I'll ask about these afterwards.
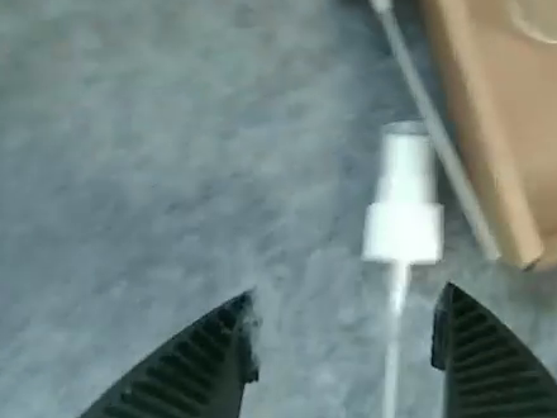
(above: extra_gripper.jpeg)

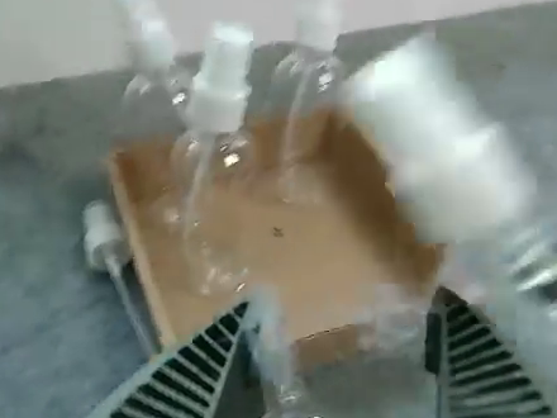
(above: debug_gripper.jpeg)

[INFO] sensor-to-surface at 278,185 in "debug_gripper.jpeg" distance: 36.2cm
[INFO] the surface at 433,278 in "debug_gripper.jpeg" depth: 31.6cm
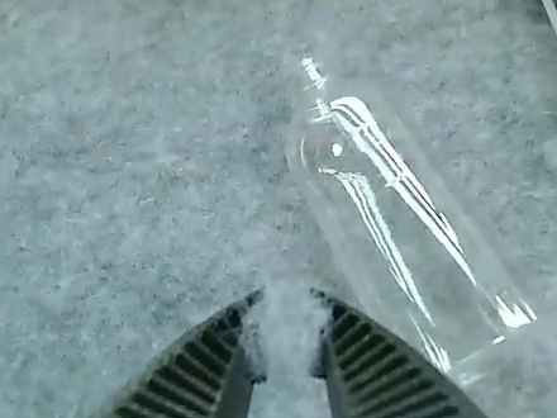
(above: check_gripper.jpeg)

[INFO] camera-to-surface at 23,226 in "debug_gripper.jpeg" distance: 32.7cm
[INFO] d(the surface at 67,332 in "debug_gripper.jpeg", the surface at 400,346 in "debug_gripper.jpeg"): 16.7cm
